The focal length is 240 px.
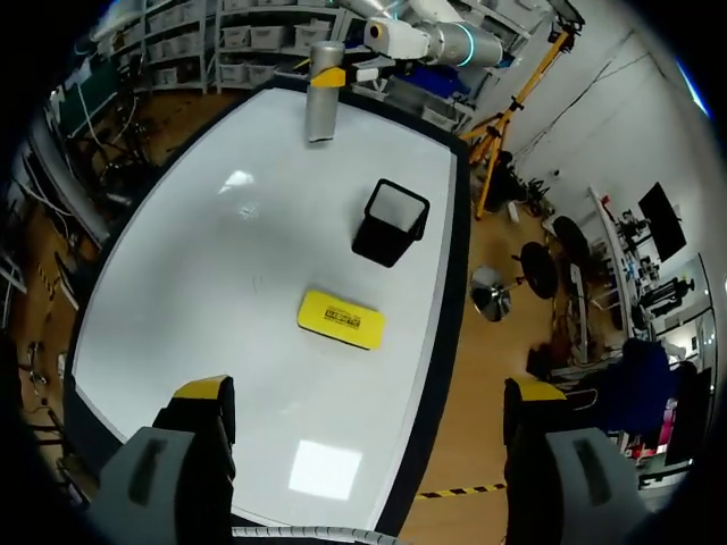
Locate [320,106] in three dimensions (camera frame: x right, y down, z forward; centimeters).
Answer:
(-7.6, -27.0, 30.1)

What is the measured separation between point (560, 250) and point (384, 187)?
267.0 cm

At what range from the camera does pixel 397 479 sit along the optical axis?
0.257 metres

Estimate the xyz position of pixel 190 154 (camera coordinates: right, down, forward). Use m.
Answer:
(-0.381, -0.262, 0.353)

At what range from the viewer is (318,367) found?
11.61 inches

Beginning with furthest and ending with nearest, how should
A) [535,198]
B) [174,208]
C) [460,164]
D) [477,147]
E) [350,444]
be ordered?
[535,198], [477,147], [460,164], [174,208], [350,444]

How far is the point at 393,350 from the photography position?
0.331 m

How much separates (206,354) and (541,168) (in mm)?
3027

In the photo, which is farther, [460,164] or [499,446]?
[499,446]

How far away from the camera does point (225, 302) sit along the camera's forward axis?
289 millimetres

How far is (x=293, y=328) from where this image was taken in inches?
11.99

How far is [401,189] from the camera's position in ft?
1.037

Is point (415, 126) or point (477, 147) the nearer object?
point (415, 126)

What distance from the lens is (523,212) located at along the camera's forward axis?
196.9cm

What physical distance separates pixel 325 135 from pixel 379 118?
10.88 inches

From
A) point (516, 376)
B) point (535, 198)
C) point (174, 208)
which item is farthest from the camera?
point (535, 198)

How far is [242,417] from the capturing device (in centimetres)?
24.0

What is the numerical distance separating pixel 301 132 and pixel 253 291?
372mm

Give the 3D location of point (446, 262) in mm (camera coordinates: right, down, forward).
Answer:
(139, -27, 415)

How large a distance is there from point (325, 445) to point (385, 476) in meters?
0.102

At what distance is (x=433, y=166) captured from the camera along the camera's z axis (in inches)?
20.32

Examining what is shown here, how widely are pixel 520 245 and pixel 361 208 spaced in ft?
6.182
